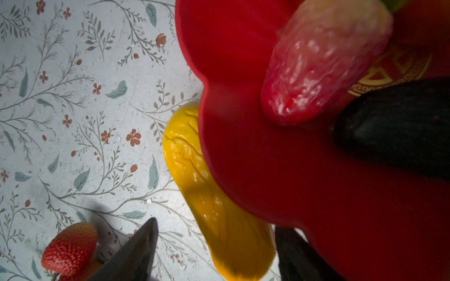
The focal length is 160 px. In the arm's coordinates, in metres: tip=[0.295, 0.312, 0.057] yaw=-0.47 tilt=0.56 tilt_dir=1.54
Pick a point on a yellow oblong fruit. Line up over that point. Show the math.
Yellow oblong fruit: pixel (238, 235)
Spot straight below the gripper: (216, 224)
Offset right in the image ≈ 0.013 m
Offset up in the image ≈ -0.006 m
Image right, in the arm's axes = (cos(yaw), sin(yaw)) = (cos(-0.47), sin(-0.47)) = (0.892, -0.453)
Image up, in the arm's axes = (-sin(yaw), cos(yaw)) = (0.453, 0.892)
Move = offset right × image right + offset up × image up = 0.013 × (0.892, -0.453) + (-0.006) × (0.453, 0.892) = (0.009, -0.011) m
New position = tip + move = (0.295, 0.312) + (0.009, -0.011) = (0.304, 0.301) m
Distance to move = √(0.009² + (-0.011)²) = 0.014 m
Lined up before the move (within 0.02 m)? 0.014 < 0.02, so yes
